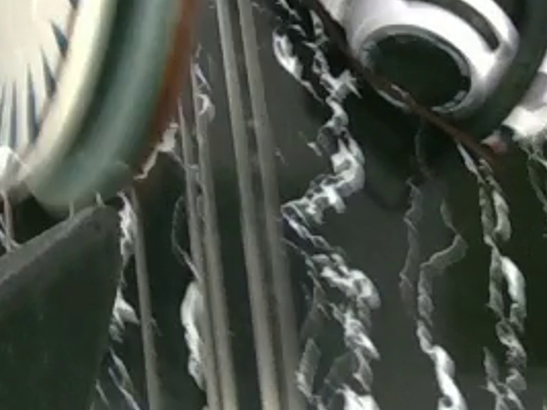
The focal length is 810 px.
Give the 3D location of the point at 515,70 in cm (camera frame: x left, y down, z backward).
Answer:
(-13.1, -7.2, -42.0)

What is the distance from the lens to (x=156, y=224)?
0.438 m

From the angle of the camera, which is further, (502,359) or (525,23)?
(502,359)

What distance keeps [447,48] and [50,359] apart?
33.7 cm

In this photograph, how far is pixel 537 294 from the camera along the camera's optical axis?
1.629 ft

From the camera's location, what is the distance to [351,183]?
1.562 feet

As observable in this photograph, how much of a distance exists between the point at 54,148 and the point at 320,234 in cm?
20.3

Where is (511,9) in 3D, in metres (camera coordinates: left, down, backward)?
(-0.131, -0.108, -0.424)

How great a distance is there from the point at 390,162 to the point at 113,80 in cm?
24.9

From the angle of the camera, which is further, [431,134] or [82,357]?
[431,134]

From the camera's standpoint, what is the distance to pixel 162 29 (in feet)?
0.825

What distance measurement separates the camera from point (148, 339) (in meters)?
0.425

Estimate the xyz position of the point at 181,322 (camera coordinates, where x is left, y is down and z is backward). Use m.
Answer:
(0.047, 0.060, -0.432)

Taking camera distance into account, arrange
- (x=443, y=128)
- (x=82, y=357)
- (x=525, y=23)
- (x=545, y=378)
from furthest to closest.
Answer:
1. (x=545, y=378)
2. (x=443, y=128)
3. (x=525, y=23)
4. (x=82, y=357)

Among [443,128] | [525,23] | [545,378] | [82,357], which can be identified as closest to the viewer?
[82,357]

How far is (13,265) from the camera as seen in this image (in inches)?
4.76

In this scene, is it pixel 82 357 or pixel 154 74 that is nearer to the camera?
pixel 82 357

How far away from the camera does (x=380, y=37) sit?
1.412ft

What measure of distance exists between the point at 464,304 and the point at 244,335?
5.32 inches

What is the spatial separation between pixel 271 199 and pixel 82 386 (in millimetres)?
325

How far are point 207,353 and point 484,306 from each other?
17.0cm

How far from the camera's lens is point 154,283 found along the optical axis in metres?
0.432

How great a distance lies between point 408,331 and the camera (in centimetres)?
46.7
